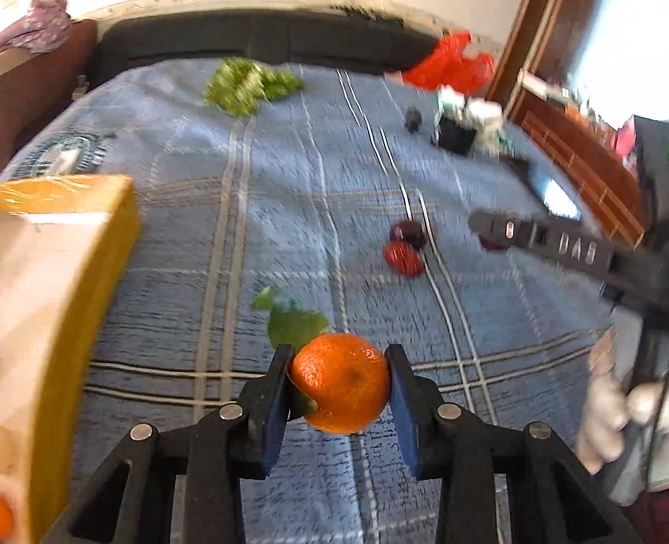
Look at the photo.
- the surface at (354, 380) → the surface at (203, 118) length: 353 mm.
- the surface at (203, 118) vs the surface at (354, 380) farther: The surface at (203, 118).
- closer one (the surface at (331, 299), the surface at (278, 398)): The surface at (278, 398).
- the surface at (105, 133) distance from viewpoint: 271 mm.
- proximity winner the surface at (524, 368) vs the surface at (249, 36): The surface at (524, 368).
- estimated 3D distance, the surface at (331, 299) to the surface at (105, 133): 345 mm.
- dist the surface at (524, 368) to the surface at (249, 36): 1490 mm.
